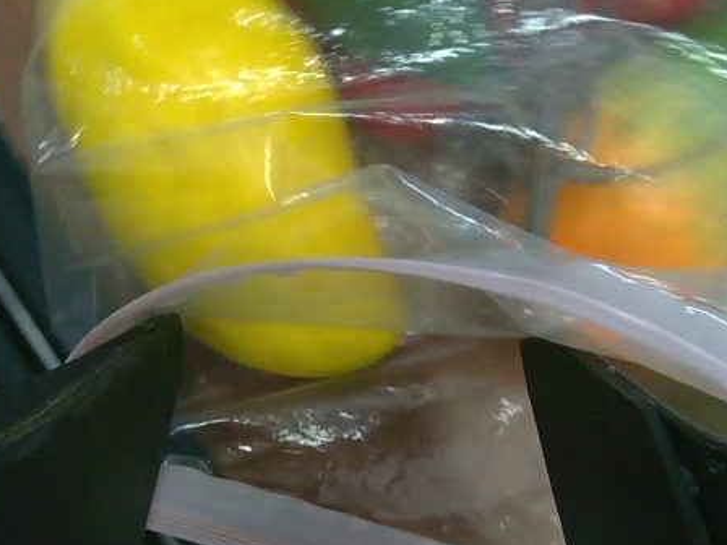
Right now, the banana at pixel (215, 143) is 5.1 cm from the gripper tips.
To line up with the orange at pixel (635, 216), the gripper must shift right.
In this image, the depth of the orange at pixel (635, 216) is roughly 17.8 cm.
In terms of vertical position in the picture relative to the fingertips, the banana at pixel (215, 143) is further up.
